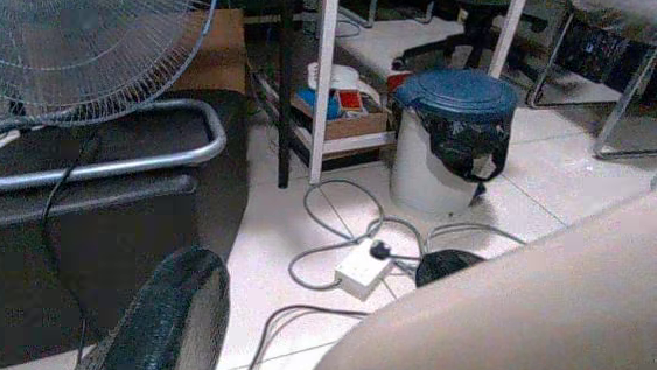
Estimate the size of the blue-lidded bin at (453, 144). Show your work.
Actual size ~ 33.0 cm
Endpoints: (451, 212), (456, 70)
Size in the image = sqrt((456 - 451)**2 + (212 - 70)**2) = 142 px
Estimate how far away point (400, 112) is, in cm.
114.5
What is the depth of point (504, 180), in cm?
130.5
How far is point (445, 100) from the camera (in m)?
1.000
